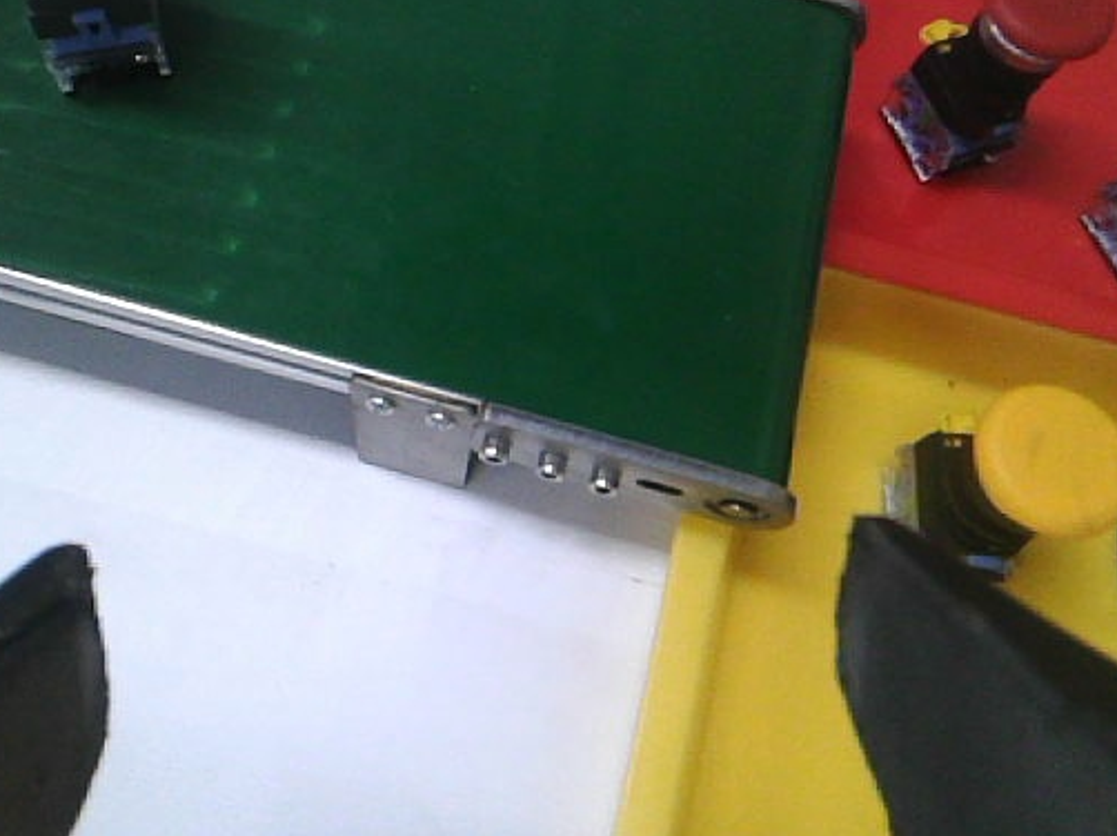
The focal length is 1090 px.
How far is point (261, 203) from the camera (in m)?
0.29
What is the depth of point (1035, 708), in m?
0.08
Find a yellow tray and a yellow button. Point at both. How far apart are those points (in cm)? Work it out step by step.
Yellow tray: at (750, 781), depth: about 30.2 cm
Yellow button: at (1053, 454), depth: about 26.6 cm
Difference in the image plane: about 11.3 cm
Depth difference = 30.2 - 26.6 = 3.6 cm
Distance = sqrt(difference in the image plane^2 + depth difference^2) = sqrt(11.3^2 + 3.6^2) = 11.9 cm
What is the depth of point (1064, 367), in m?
0.34
